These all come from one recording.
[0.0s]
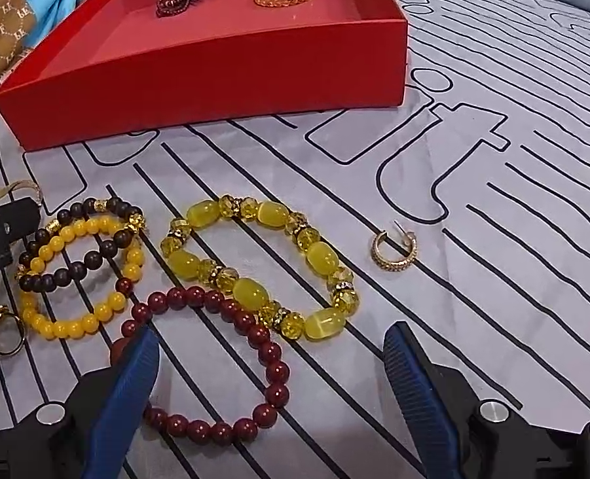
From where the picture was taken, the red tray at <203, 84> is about 0.190 metres away.
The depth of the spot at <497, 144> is 0.183 metres.
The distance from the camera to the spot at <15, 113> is 0.194 metres.
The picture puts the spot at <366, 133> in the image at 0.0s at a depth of 0.195 metres.
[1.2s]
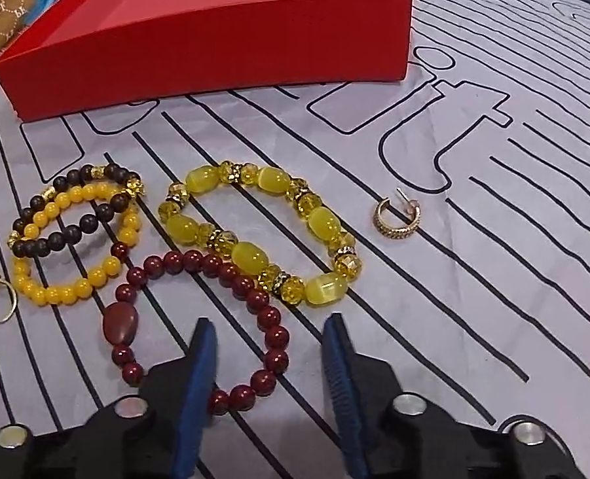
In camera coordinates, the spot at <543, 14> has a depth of 0.262 metres.
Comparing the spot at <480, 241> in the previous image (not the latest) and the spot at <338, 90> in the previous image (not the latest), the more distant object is the spot at <338, 90> in the previous image (not the latest).
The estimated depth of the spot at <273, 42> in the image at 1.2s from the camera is 0.180 metres.
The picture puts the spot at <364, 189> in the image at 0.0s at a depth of 0.175 metres.
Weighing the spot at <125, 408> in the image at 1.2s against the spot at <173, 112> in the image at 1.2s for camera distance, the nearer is the spot at <125, 408> in the image at 1.2s.
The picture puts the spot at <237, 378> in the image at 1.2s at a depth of 0.122 metres.
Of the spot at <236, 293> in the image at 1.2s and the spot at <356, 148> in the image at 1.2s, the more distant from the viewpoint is the spot at <356, 148> in the image at 1.2s.
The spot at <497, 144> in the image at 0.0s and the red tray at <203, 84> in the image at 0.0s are 0.152 metres apart.
